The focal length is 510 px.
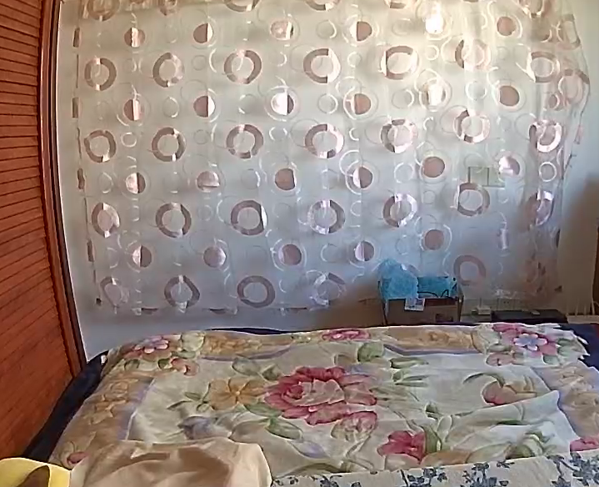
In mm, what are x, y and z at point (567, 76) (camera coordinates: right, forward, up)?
(1111, 1982, 799)

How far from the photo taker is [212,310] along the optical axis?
2.19m

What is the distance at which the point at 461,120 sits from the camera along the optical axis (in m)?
2.05

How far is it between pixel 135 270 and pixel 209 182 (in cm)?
49.2

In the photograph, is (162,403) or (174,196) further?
(174,196)

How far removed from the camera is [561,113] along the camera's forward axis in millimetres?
2010

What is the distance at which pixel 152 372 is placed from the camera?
4.156ft

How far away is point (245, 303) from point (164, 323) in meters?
0.38

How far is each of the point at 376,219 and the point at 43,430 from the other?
1518 millimetres

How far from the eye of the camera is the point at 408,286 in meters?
2.06

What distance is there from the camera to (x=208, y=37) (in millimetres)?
2023

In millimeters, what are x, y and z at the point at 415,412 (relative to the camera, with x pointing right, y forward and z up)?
(240, 1022, -352)

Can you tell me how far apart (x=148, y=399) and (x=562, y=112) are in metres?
1.96

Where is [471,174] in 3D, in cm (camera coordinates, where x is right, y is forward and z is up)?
(70.4, 208.1, 30.7)

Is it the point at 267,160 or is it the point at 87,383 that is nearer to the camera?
the point at 87,383

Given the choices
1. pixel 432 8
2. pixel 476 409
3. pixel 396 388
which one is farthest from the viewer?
pixel 432 8

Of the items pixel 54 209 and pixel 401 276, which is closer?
pixel 54 209

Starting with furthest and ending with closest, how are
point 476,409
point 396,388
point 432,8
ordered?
point 432,8 → point 396,388 → point 476,409

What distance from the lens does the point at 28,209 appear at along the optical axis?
110.4 cm

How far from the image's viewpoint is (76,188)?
2124 millimetres

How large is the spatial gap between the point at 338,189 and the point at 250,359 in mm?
970

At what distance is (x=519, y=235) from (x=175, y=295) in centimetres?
150.4

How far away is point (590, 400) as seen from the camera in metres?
0.99
